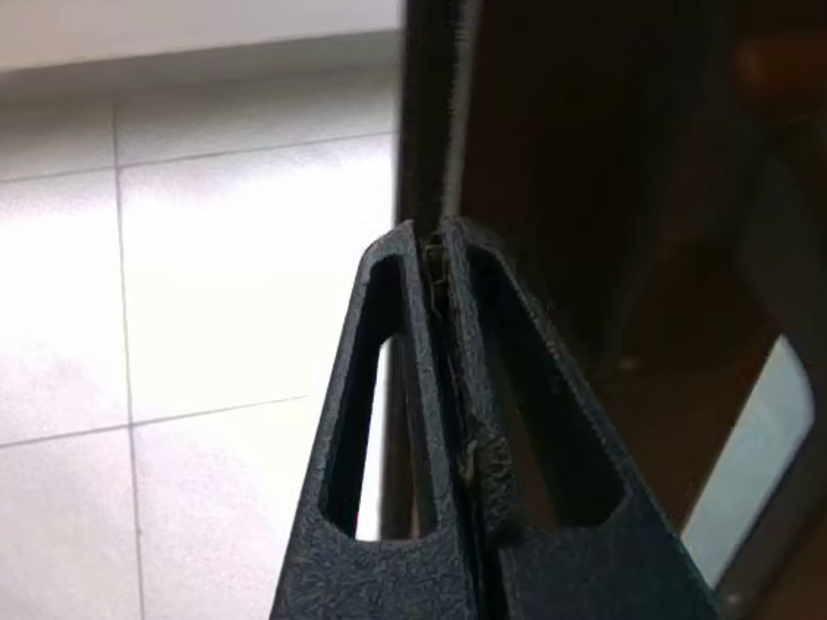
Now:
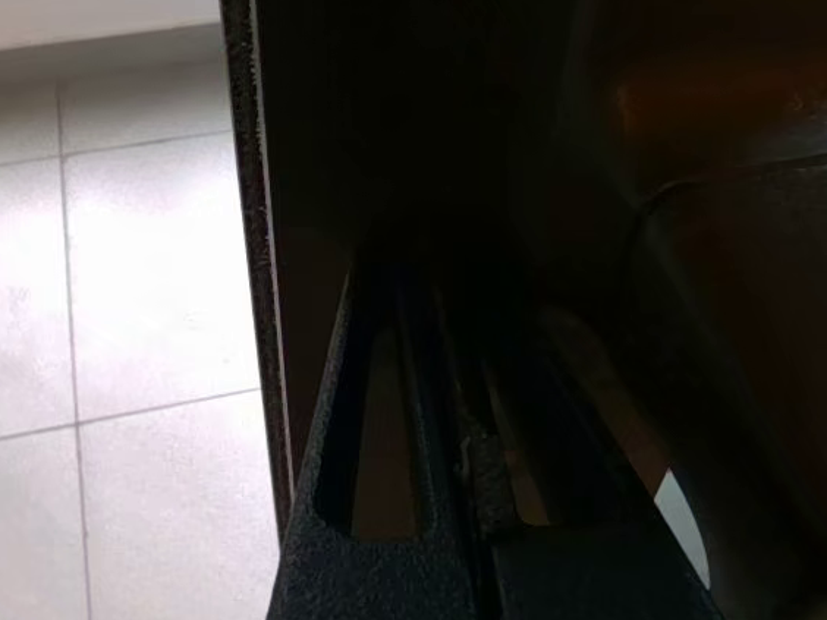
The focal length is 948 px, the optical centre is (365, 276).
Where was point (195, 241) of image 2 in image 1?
[247, 253]
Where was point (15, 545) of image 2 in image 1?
[72, 540]
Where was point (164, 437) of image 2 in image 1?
[217, 441]
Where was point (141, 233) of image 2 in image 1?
[195, 244]
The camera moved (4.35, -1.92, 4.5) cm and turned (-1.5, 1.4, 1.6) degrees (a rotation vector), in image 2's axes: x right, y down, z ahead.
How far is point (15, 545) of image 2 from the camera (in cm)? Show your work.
Match in image 1: (72, 540)
Lens distortion: small
Corrected for the turn = (72, 540) rotated by (1.5, -1.4, -1.6) degrees = (56, 524)
Disparity in x = 56 - 15 = 41 px
Pixels from centre = 56 - 365 = -309 px
Depth = (focal length · move right - pixels from centre · move ahead) / disparity = (948 · 4.35 - (-309) · 4.5) / 41 = (4123.8 - (-1390.5)) / 41 = 5514.3 / 41 = 134.5 cm
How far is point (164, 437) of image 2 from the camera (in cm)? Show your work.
Match in image 1: (217, 441)
Lens distortion: small
Corrected for the turn = (217, 441) rotated by (1.5, -1.4, -1.6) degrees = (198, 421)
Disparity in x = 198 - 164 = 34 px
Pixels from centre = 198 - 365 = -167 px
Depth = (focal length · move right - pixels from centre · move ahead) / disparity = (948 · 4.35 - (-167) · 4.5) / 34 = (4123.8 - (-751.5)) / 34 = 4875.3 / 34 = 143.4 cm
